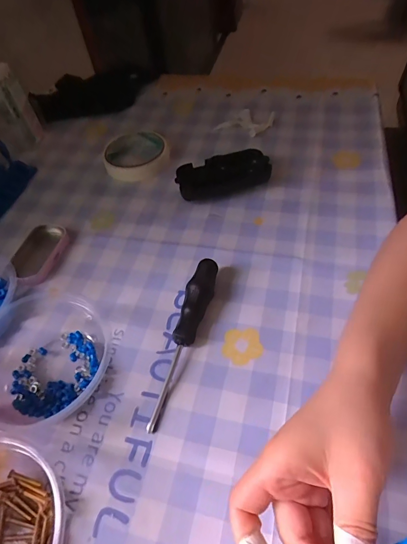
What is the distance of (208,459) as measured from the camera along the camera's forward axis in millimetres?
265

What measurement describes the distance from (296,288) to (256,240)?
72mm

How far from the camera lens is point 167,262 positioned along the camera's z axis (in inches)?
15.08

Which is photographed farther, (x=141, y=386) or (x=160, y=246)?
(x=160, y=246)

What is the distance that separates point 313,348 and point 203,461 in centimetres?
12.8

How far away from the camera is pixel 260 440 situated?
0.883ft

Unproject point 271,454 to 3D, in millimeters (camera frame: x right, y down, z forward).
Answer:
(38, 101, 198)

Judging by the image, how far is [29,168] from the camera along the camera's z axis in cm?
50.0

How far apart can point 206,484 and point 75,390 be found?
0.13 metres

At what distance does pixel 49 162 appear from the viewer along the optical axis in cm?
51.8

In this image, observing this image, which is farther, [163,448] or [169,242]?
[169,242]

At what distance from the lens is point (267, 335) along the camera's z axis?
319 millimetres

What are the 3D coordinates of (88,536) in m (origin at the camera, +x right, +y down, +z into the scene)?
(-0.079, 0.180, 0.244)

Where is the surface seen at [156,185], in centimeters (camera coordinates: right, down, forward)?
(-6.0, -11.1, 45.9)

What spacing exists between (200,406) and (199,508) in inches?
2.70

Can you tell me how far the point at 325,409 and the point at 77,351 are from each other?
0.21 m

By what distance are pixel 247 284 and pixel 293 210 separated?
0.379 feet

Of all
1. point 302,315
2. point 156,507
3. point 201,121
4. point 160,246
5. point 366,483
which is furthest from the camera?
point 201,121

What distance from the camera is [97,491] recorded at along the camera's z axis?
0.26 metres

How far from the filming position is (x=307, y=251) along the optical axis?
372mm

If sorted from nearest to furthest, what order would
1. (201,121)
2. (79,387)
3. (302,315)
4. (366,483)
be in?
(366,483) → (79,387) → (302,315) → (201,121)

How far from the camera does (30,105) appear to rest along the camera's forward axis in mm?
529
